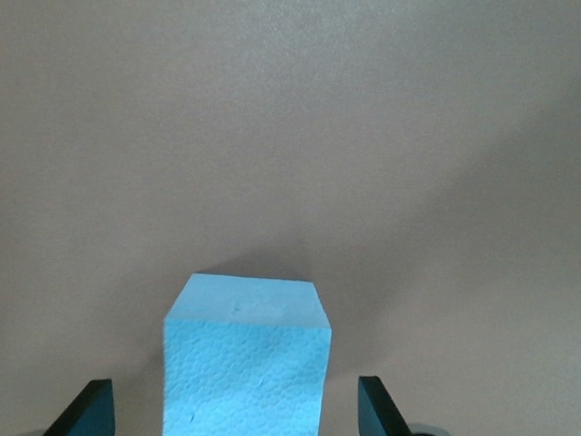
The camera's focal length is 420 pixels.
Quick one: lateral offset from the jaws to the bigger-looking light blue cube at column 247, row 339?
0.5 cm right
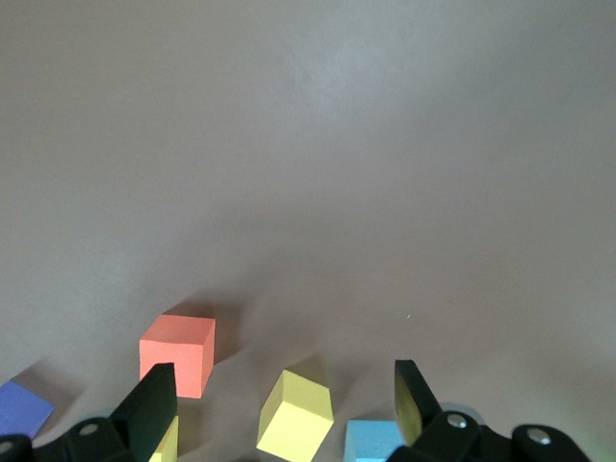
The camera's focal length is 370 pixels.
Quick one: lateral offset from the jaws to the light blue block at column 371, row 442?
8.2 cm right
